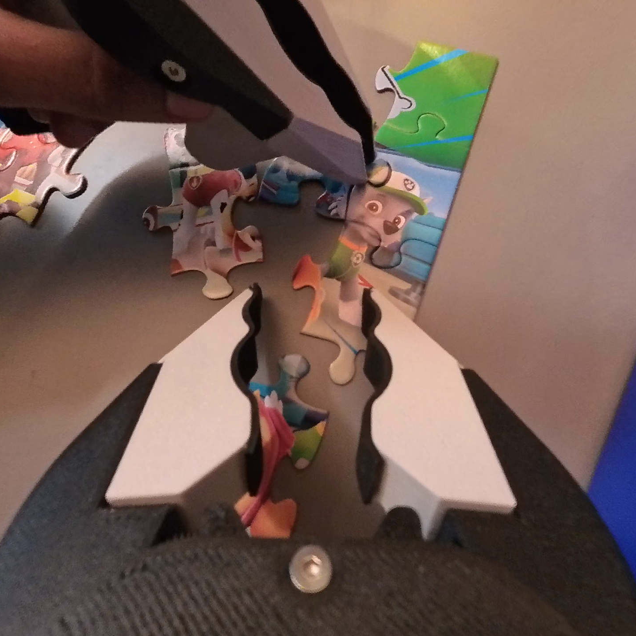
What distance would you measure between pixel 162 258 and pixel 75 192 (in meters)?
0.062

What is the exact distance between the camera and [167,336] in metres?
0.158

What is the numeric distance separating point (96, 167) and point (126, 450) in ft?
0.569

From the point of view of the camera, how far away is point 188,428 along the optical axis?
0.243ft

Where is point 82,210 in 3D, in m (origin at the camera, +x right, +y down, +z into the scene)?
(-0.119, -0.054, 0.177)

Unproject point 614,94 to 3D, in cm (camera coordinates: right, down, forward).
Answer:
(14.8, -11.2, 18.2)

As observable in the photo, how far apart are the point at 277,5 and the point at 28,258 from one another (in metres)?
0.157

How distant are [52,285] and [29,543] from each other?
147 millimetres

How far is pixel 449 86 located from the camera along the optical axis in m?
0.188

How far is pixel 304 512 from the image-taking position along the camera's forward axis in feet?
0.445

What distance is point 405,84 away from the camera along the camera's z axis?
0.190 metres

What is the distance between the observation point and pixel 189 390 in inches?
3.29

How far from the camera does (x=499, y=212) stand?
0.550 feet

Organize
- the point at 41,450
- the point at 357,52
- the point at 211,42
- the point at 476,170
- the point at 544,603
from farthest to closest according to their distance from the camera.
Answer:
1. the point at 357,52
2. the point at 476,170
3. the point at 41,450
4. the point at 211,42
5. the point at 544,603

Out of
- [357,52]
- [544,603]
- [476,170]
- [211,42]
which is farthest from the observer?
[357,52]

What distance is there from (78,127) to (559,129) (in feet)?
0.691

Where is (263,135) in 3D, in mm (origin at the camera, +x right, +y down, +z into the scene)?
(-18, -59, 116)

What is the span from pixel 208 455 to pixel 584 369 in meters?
0.151

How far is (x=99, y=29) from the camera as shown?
79 millimetres

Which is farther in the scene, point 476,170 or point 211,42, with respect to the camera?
point 476,170

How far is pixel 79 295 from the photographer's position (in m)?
0.165

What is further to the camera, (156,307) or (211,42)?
(156,307)
